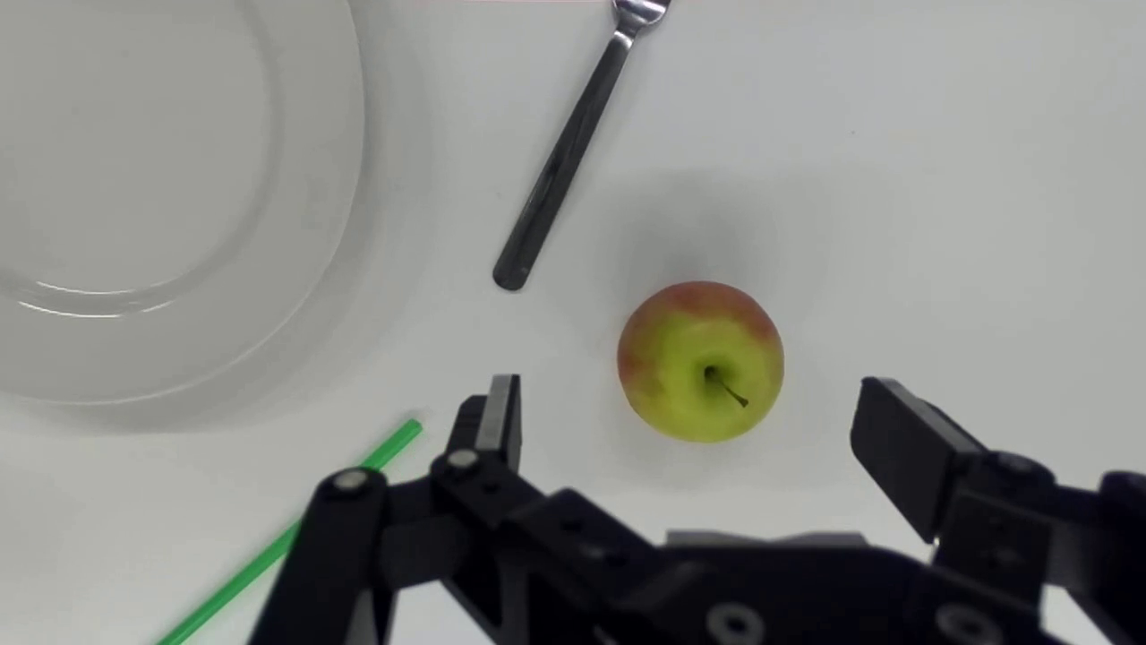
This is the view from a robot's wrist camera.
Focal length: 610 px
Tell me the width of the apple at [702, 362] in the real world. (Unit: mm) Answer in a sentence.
The real-world width of the apple at [702, 362] is close to 65 mm.
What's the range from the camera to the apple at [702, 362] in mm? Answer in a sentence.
The apple at [702, 362] appears at a camera distance of 236 mm.
